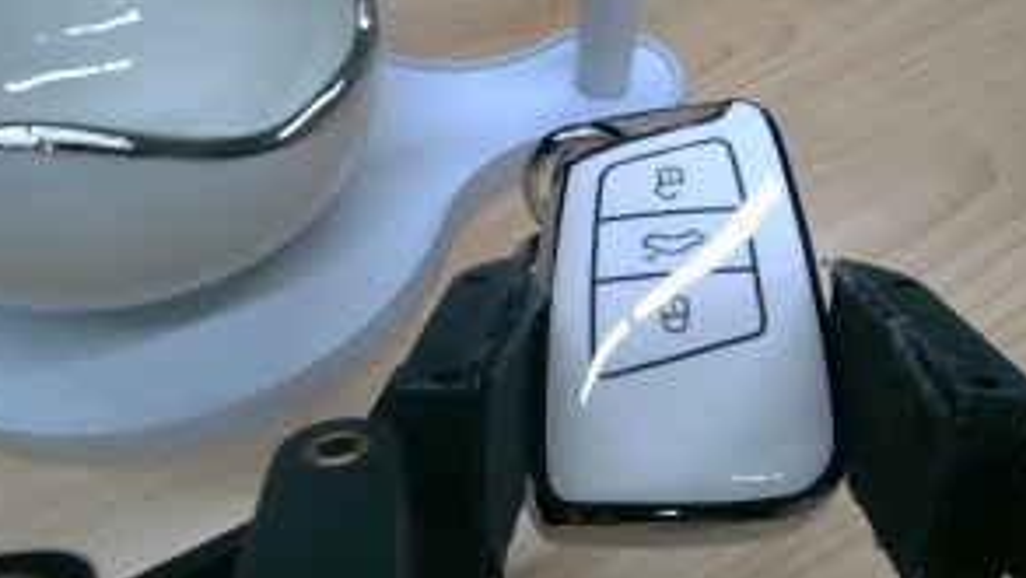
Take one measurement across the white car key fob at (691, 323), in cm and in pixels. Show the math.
Physical size ≈ 3.5 cm
Endpoints: (541, 339), (820, 311)
Apparent size = √((820 - 541)² + (339 - 311)²) = 280 px
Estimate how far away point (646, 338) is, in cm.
9.2
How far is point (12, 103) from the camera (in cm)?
20.6
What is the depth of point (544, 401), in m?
0.090
